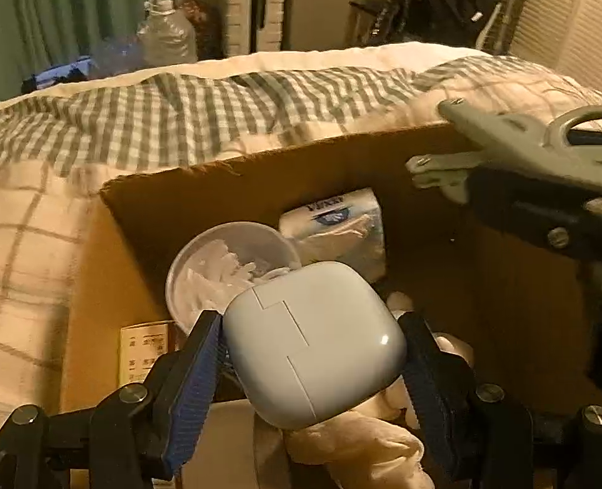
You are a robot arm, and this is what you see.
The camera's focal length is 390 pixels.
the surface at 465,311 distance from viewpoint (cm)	23.0
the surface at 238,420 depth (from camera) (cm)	13.9
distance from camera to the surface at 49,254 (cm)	22.1
